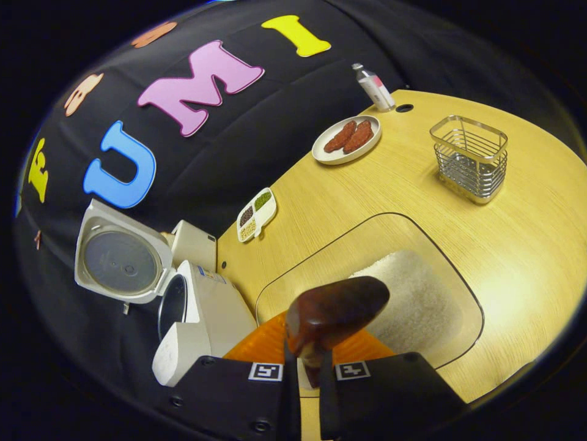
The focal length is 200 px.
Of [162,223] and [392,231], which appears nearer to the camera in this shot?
[392,231]

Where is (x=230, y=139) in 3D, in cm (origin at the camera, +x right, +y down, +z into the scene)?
(-21.8, -30.8, 59.4)

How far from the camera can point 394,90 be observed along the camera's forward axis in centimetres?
64.7

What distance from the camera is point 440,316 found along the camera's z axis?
0.156m

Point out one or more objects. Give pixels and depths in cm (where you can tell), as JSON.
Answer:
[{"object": "wooden table", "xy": [525, 233]}, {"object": "cooker", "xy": [201, 312], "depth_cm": 23.6}, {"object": "clear glass container", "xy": [323, 263]}, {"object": "small bottle", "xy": [373, 87], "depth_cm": 38.9}, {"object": "rice", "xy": [412, 300]}, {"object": "dark wooden spoon", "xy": [335, 309]}]

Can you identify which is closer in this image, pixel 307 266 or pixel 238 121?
pixel 307 266

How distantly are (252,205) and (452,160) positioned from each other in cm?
53.7

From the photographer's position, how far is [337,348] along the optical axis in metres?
0.082

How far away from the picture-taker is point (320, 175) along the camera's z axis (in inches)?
19.17

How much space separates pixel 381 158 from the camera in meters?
0.372

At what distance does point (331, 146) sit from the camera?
50.1cm

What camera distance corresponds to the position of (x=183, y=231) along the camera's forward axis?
0.557m

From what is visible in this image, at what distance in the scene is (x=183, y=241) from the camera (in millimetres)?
531

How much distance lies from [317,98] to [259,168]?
0.372 meters

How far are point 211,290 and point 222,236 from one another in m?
0.404

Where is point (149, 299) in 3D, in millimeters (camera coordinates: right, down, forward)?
(-387, 231, 375)

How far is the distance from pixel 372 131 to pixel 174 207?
730 millimetres

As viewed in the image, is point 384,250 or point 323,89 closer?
point 384,250
